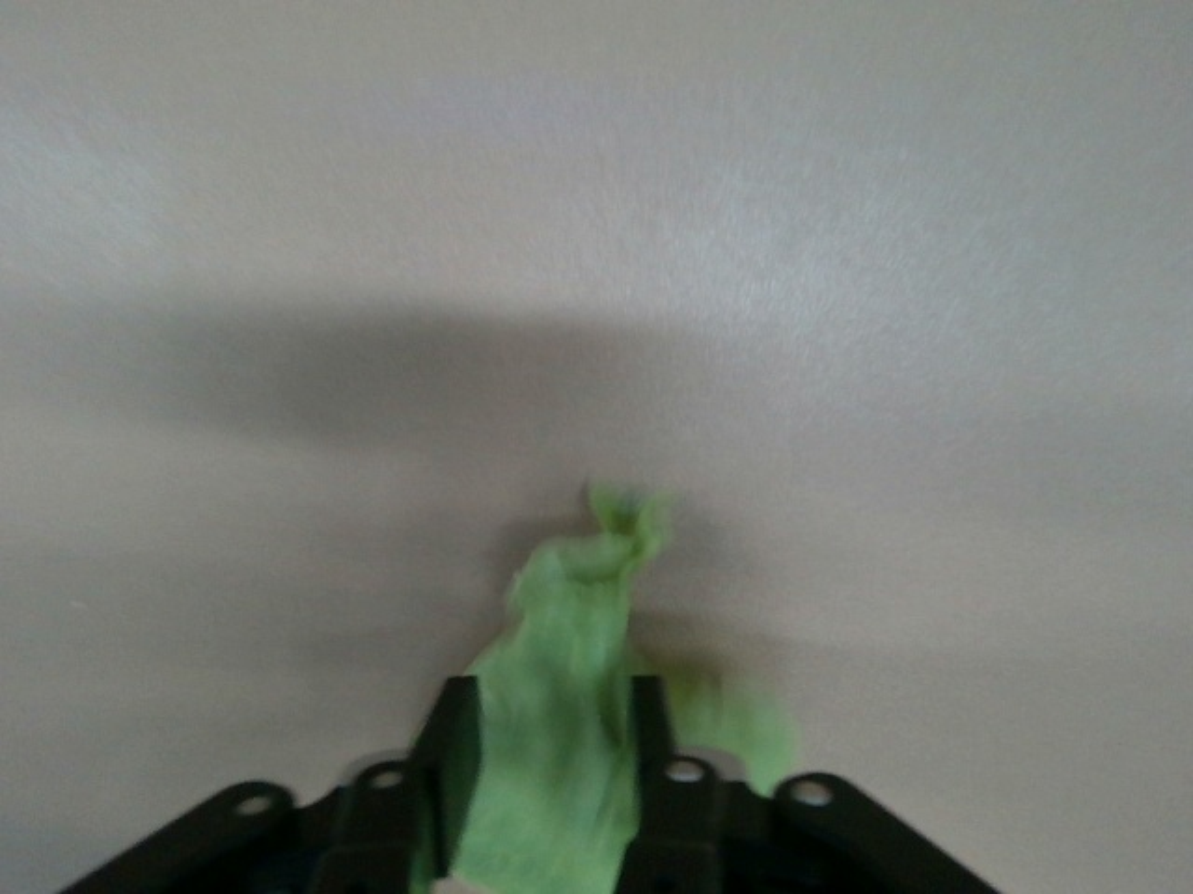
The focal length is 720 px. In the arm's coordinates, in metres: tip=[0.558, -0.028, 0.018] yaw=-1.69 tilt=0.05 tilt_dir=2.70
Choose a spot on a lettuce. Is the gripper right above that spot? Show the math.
Lettuce: at (562, 747)
Where the gripper would land: (555, 697)
Error right in the picture ≈ 0.001 m
Error up in the picture ≈ -0.012 m
Picture right, in the arm's axes = (cos(yaw), sin(yaw)) = (cos(-1.69), sin(-1.69)) = (-0.119, -0.993)
Picture up, in the arm's axes = (-sin(yaw), cos(yaw)) = (0.993, -0.119)
Move = error right × picture right + error up × picture up = 0.001 × (-0.119, -0.993) + (-0.012) × (0.993, -0.119) = (-0.012, 0.000) m
Target = tip + move = (0.558, -0.028) + (-0.012, 0.000) = (0.546, -0.028) m
Length of the move = √((-0.012)² + 0.000²) = 0.012 m
Lined up (within 0.02 m)? 0.012 < 0.02, so yes
